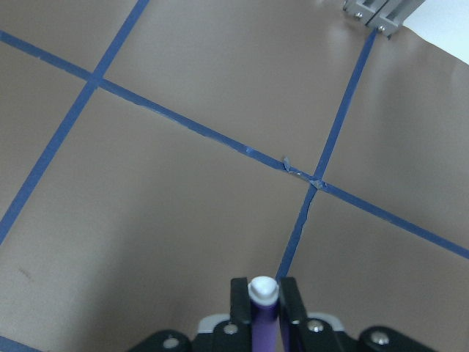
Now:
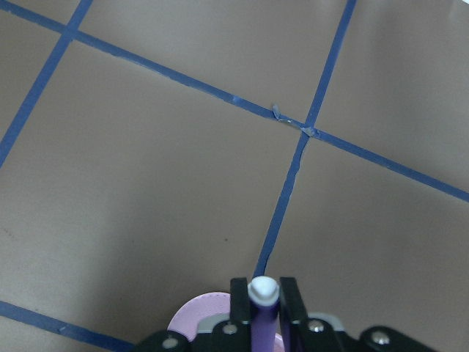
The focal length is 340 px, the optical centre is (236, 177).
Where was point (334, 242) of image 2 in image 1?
[337, 294]
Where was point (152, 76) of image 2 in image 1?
[171, 125]
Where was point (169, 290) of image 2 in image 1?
hidden
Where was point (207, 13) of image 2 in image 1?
[225, 66]
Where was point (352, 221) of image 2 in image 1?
[355, 274]
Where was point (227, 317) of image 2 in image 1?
on the gripper
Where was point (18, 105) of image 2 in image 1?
[42, 148]
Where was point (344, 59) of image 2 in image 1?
[352, 115]
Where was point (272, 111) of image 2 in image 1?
[283, 163]
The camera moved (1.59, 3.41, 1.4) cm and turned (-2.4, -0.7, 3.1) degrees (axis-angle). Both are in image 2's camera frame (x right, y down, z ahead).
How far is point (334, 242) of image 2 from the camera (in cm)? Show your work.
In image 1: (337, 294)
Lens distortion: small
Corrected for the turn = (337, 294) rotated by (2.4, 0.7, -3.1) degrees = (346, 273)
Parallax in y = 273 − 242 = 31 px
Pixels from centre = 273 − 177 = 96 px
Depth = (focal length × move down − pixels from centre × move ahead) ÷ parallax = (340 × 3.41 − 96 × 1.4) ÷ 31 = (1159.4 − 134.4) ÷ 31 = 1025 ÷ 31 = 33.1 cm
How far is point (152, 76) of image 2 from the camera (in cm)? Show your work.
In image 1: (171, 125)
Lens distortion: small
Corrected for the turn = (171, 125) rotated by (2.4, 0.7, -3.1) degrees = (172, 114)
Parallax in y = 114 − 76 = 38 px
Pixels from centre = 114 − 177 = -63 px
Depth = (focal length × move down − pixels from centre × move ahead) ÷ parallax = (340 × 3.41 − (-63) × 1.4) ÷ 38 = (1159.4 − (-88.2)) ÷ 38 = 1247.6 ÷ 38 = 32.8 cm
